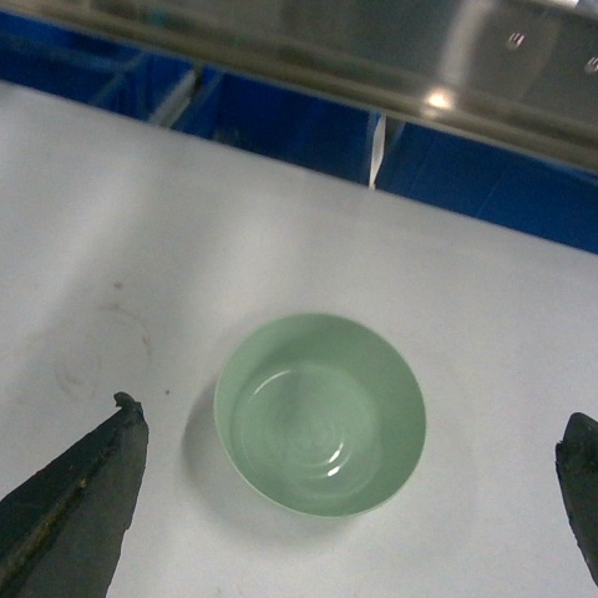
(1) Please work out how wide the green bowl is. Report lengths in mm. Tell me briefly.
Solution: I'd put it at 117 millimetres.
